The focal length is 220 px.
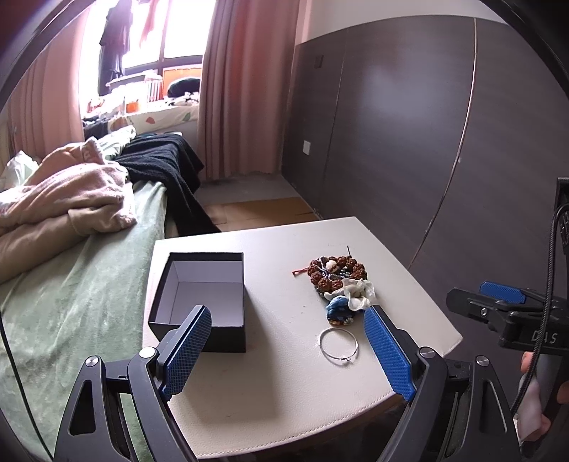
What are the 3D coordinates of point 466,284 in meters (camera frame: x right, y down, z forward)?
(0.550, 0.116, 0.494)

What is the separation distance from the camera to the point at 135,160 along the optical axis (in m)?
0.574

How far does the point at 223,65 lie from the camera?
1.039 m

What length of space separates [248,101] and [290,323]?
1546 millimetres

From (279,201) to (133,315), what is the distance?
129.1cm

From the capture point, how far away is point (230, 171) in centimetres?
158.4

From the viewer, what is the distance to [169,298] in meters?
0.247

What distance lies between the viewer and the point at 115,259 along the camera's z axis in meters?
0.310

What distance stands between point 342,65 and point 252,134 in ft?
2.830

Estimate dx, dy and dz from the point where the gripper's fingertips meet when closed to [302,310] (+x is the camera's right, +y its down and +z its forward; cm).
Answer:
(2.1, 5.0, 15.7)

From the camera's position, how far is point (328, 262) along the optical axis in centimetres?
32.6

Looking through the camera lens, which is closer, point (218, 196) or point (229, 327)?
point (229, 327)

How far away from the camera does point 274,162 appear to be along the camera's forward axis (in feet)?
5.458

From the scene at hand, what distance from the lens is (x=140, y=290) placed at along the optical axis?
11.07 inches

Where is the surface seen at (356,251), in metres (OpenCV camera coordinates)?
(0.131, 0.008, 0.396)

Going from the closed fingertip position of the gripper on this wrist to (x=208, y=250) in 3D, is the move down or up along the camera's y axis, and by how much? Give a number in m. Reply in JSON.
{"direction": "up", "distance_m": 0.028}

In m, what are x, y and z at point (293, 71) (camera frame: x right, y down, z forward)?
(0.053, -1.300, 1.242)

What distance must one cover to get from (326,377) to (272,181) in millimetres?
1660

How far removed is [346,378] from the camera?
20.9cm

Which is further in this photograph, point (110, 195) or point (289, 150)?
point (289, 150)

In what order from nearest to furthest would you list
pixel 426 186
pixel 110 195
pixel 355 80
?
pixel 110 195
pixel 426 186
pixel 355 80

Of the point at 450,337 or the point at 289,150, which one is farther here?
the point at 289,150

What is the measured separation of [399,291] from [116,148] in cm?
124.4

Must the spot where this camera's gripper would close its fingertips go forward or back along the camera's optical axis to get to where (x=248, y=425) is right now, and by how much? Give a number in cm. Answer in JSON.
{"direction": "forward", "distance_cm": 2.8}

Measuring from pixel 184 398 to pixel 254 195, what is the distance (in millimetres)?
1426

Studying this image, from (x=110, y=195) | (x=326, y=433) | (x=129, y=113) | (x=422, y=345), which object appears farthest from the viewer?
(x=129, y=113)

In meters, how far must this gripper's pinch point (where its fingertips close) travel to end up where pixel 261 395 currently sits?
0.135
